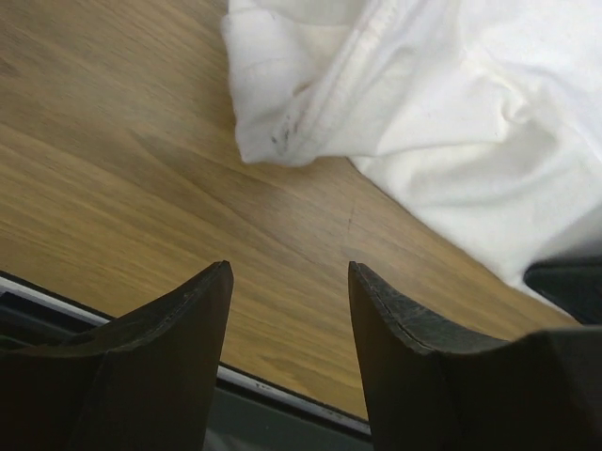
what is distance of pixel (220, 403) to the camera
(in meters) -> 0.258 meters
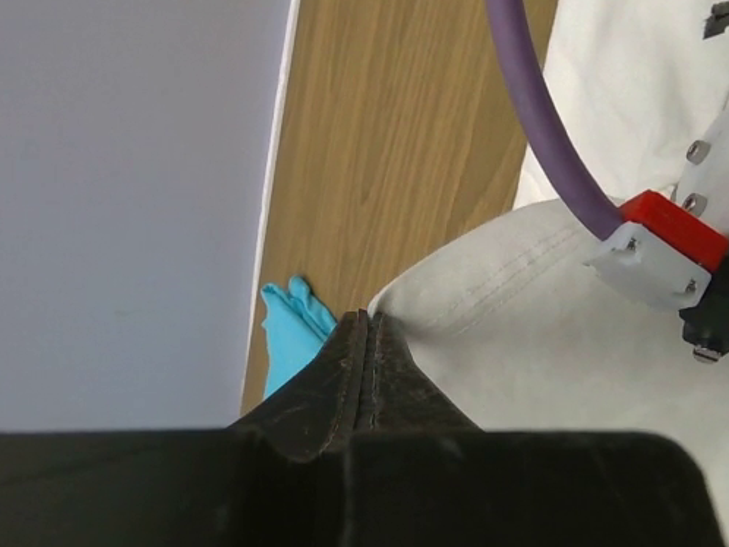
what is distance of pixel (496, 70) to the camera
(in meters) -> 0.296 meters
